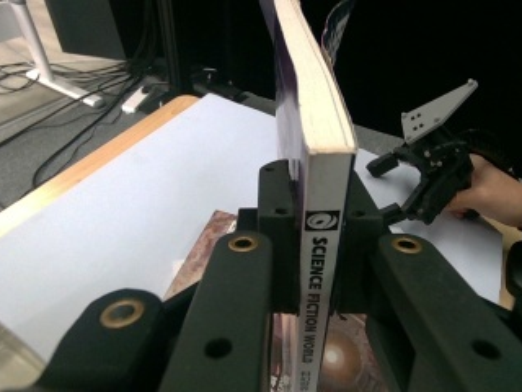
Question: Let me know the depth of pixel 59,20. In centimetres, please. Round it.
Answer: ~179 centimetres

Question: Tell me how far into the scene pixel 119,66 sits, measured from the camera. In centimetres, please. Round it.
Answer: ~205 centimetres

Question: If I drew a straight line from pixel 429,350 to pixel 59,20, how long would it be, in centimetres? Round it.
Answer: ~219 centimetres

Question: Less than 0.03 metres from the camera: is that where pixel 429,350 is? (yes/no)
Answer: No

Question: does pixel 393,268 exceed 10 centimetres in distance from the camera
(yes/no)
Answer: No

